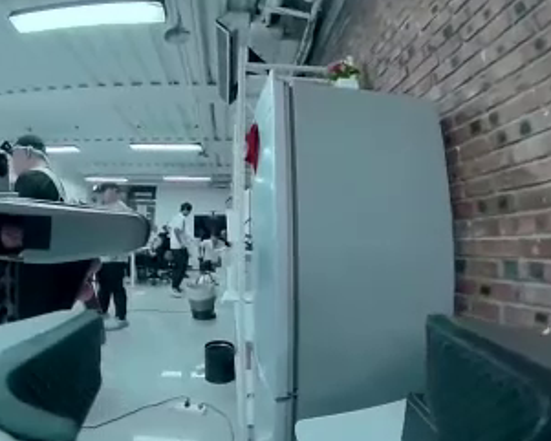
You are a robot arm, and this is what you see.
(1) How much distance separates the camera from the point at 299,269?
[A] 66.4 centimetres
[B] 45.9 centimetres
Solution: A
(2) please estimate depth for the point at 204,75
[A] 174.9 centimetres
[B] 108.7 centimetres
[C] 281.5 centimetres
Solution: C
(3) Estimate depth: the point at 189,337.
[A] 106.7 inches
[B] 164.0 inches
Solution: A
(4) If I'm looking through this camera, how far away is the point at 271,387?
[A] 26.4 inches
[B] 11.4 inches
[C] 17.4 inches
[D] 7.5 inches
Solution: A
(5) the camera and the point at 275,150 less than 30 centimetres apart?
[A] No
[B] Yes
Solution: A
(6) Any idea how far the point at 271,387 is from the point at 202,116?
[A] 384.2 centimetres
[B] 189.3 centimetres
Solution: A
